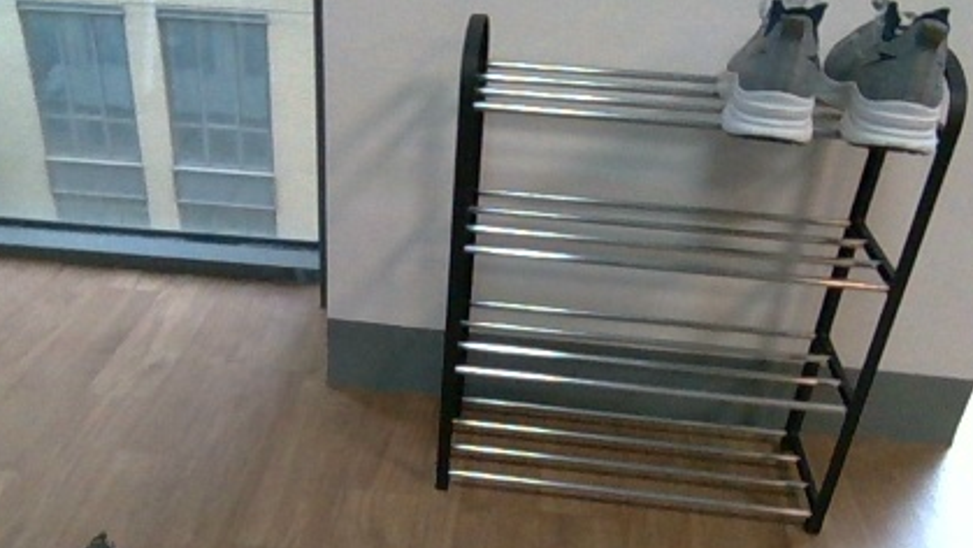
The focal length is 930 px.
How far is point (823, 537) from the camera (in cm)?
102.9
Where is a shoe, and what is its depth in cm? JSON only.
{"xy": [772, 77], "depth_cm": 83.3}
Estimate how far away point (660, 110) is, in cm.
98.8
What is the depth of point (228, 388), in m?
1.268
